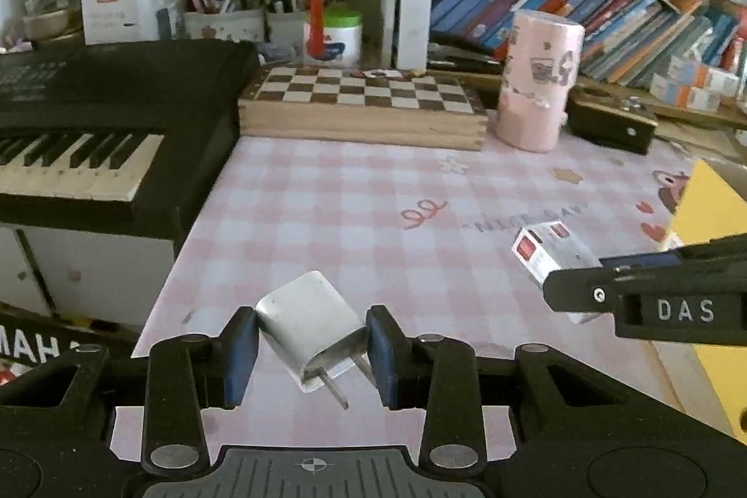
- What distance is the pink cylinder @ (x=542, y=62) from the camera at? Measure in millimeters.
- ~486 mm.
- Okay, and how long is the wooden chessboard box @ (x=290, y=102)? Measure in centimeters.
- ~28.1 cm.
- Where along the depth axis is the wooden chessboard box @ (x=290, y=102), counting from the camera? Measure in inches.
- ~20.9 in.
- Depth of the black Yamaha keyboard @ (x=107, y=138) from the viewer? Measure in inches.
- ~20.2 in.
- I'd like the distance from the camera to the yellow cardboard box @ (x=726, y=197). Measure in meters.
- ~0.256 m.
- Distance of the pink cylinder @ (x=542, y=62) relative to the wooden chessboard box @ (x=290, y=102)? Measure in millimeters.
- ~295 mm.
